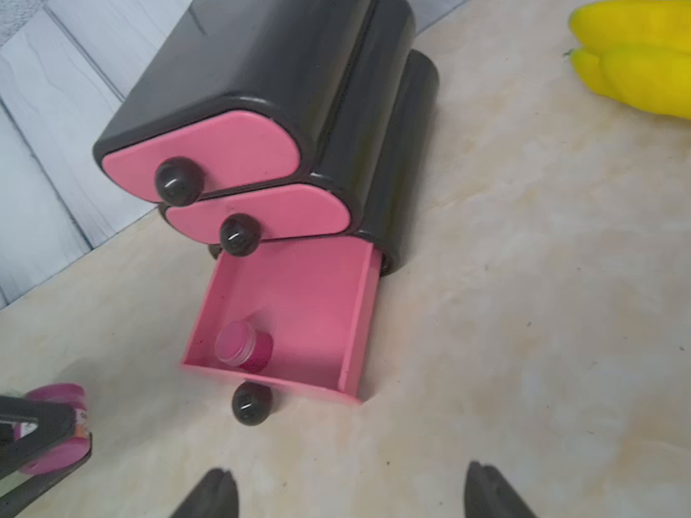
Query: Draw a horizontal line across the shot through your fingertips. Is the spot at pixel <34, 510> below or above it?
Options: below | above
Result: below
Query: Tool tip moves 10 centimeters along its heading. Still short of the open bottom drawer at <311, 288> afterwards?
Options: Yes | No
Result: Yes
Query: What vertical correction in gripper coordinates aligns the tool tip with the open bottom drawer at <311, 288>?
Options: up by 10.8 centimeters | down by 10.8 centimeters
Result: down by 10.8 centimeters
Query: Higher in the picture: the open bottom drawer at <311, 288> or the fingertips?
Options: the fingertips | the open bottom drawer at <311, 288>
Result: the open bottom drawer at <311, 288>
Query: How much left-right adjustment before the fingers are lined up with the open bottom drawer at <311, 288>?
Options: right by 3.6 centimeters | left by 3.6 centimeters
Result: left by 3.6 centimeters
